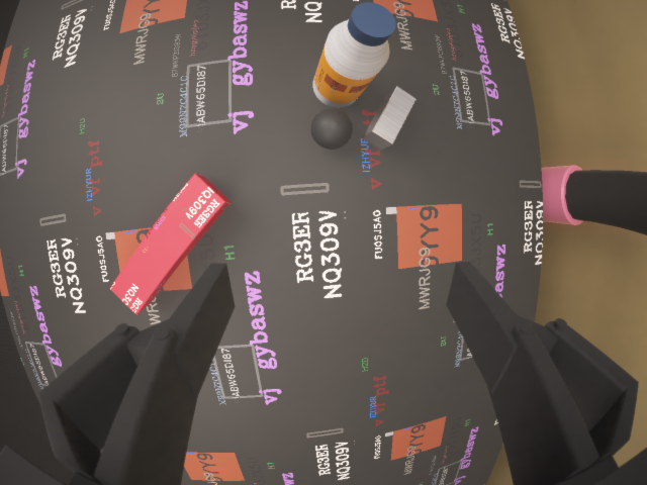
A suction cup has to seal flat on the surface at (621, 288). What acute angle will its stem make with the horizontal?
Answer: 0 degrees
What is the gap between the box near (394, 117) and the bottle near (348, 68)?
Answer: 2.5 cm
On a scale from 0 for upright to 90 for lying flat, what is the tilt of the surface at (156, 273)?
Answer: 90 degrees
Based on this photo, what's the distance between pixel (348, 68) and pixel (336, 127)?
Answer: 6.1 cm
